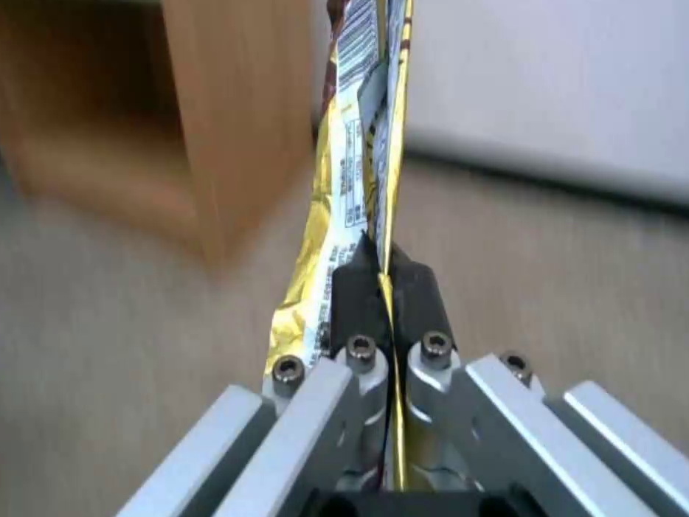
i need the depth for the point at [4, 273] 503 mm.
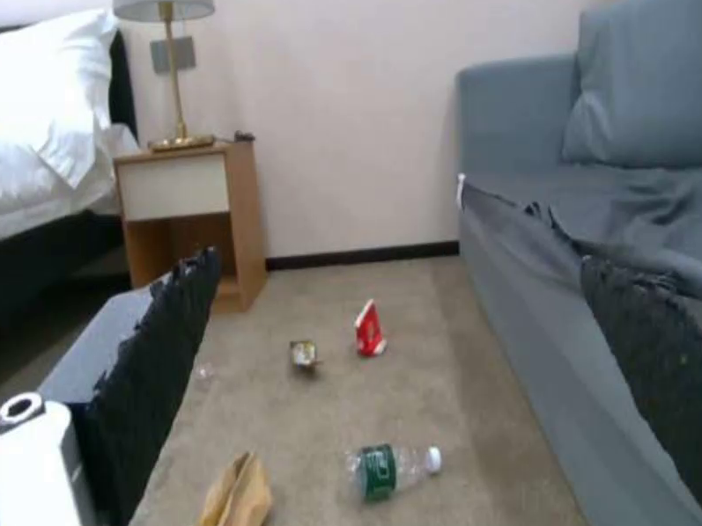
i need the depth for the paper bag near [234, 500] 704 mm.
